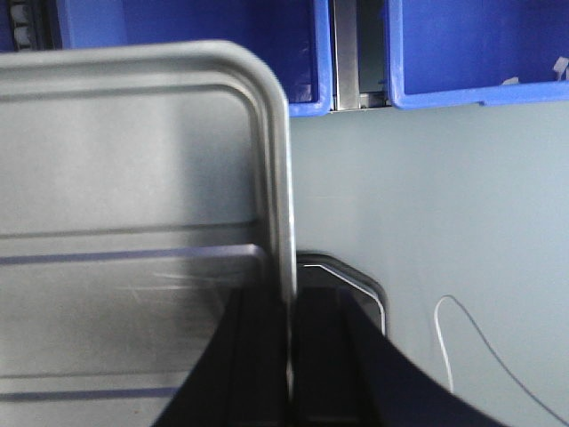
est. distance pixel (555, 143) to pixel (384, 214) (m): 0.413
front-most of pixel (214, 304), pixel (555, 143): pixel (214, 304)
estimated 3D distance, pixel (76, 76) to pixel (167, 58) (m): 0.023
pixel (428, 302)–pixel (214, 304) distance (m): 0.923
depth excess of pixel (428, 302) over pixel (167, 58) (m): 0.850
camera depth of pixel (76, 76) (m): 0.111
farthest of pixel (239, 65) and pixel (384, 214): pixel (384, 214)
